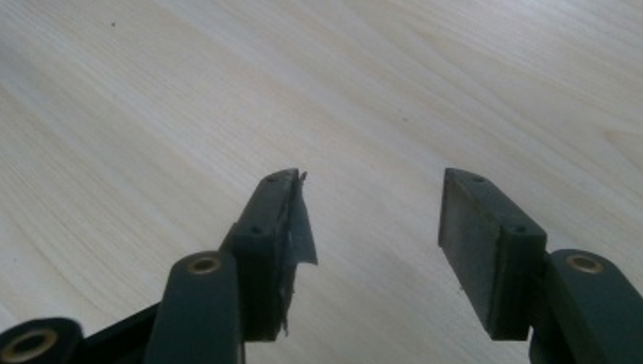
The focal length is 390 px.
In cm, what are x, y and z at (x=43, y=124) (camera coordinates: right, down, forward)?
(-13.0, -2.7, 18.4)

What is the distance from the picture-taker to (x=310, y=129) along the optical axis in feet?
0.573

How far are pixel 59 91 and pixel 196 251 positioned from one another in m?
0.110

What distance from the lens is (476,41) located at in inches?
7.34

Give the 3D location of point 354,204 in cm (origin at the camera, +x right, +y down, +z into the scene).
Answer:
(1.4, 0.9, 16.2)

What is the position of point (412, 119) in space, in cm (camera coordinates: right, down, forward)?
(4.2, -2.9, 17.4)

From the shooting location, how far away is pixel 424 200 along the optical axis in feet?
0.527

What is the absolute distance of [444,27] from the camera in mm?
190

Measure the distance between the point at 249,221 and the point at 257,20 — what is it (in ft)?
0.499

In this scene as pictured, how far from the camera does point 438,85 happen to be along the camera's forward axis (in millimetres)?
179

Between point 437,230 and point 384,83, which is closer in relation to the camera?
point 437,230

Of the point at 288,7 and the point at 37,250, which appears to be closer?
the point at 37,250

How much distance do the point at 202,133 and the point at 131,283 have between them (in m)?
0.069

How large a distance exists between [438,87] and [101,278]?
0.167 metres

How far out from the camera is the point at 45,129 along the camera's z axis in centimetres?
18.3

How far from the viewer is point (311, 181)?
166mm

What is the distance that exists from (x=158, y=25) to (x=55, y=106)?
2.50 inches

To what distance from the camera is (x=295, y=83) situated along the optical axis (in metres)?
0.184

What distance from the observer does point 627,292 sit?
60 mm

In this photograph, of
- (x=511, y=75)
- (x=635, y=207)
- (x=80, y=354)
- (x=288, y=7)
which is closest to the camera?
(x=80, y=354)

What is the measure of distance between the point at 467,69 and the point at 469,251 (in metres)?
0.124

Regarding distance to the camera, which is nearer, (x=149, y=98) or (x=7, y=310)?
(x=7, y=310)

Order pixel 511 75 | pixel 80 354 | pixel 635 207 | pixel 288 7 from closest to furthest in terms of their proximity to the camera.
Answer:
pixel 80 354 < pixel 635 207 < pixel 511 75 < pixel 288 7
